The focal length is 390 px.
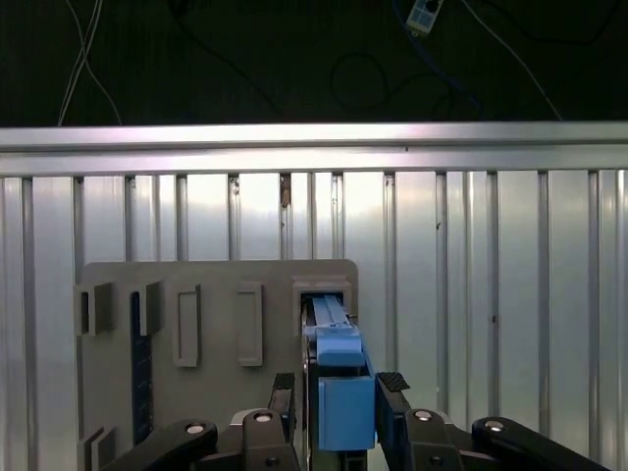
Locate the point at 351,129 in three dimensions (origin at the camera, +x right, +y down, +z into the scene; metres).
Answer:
(0.030, -0.084, 0.296)

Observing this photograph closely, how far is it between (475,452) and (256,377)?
8.13 inches

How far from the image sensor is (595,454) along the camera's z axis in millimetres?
300

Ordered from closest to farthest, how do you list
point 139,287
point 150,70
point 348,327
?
point 348,327 → point 139,287 → point 150,70

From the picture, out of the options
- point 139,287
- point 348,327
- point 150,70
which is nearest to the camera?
point 348,327

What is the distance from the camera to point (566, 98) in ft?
3.69

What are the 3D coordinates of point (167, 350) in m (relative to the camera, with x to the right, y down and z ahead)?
(-0.108, 0.083, 0.290)

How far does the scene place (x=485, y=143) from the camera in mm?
297

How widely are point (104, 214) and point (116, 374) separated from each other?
4.79 inches

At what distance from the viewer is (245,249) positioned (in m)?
0.30

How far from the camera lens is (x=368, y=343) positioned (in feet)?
0.98

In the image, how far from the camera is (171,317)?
28.7 centimetres

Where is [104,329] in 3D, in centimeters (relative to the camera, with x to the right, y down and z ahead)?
(-15.0, 6.5, 28.0)

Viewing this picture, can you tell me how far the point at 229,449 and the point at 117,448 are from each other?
0.24 metres

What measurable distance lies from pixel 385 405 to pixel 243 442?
2.12 inches

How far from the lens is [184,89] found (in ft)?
3.69

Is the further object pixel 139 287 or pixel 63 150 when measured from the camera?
pixel 63 150

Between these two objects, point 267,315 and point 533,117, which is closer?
point 267,315

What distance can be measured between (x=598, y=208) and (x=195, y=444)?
33.1 cm

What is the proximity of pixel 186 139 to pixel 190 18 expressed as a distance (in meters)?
1.03

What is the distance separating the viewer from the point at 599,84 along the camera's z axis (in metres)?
1.12

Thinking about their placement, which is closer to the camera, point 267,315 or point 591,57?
point 267,315

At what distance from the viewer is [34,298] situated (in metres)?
0.30
